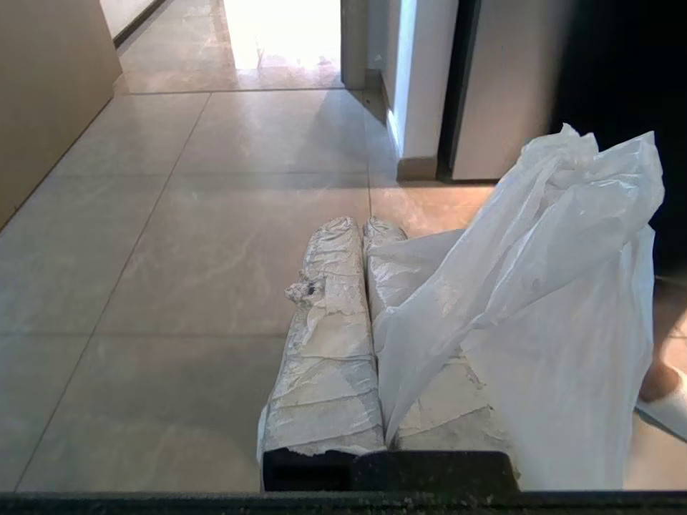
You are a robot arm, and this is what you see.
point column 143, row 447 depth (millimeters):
775
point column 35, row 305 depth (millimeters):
1013
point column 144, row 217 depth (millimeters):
1250
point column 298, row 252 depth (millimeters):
1140
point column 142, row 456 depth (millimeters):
765
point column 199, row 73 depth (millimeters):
1997
